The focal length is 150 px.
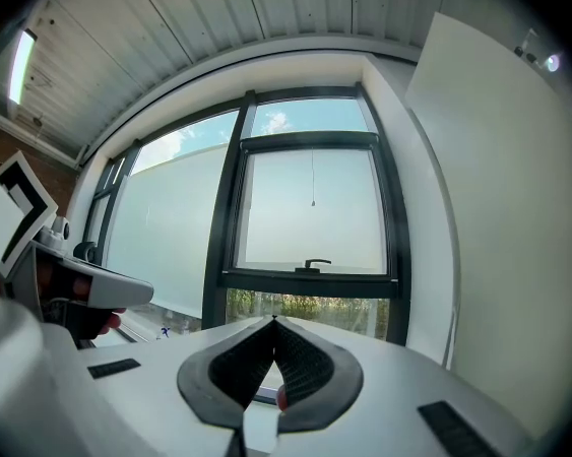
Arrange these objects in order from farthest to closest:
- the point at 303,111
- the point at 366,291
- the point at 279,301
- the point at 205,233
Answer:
the point at 303,111, the point at 205,233, the point at 279,301, the point at 366,291

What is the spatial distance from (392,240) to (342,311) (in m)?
0.420

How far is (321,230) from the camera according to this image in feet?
2.601

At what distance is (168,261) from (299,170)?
1069 mm

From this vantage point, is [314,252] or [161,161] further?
[161,161]

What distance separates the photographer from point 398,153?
666mm

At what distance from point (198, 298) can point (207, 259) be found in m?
0.291

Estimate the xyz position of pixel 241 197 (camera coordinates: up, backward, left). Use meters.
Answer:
(0.183, -0.863, 0.258)

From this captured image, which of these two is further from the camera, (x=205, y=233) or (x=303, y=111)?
(x=303, y=111)

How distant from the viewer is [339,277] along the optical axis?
2.130 ft

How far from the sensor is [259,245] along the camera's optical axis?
81.3 centimetres

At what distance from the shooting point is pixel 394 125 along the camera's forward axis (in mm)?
652

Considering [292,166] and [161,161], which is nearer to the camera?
[292,166]

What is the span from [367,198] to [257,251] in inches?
26.49

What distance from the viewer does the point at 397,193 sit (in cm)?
67.1

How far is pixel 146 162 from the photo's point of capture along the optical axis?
126.5cm

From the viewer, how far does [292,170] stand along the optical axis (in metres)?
0.920

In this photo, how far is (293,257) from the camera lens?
0.772 meters

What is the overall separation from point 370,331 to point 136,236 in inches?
72.88

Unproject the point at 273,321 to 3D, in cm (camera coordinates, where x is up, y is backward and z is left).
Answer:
(-6.5, -9.5, 0.8)

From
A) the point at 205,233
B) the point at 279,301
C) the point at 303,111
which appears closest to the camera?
the point at 279,301

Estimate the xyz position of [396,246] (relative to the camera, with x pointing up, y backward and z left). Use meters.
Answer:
(-0.074, -0.631, -0.515)

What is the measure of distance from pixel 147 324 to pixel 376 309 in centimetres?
158.6
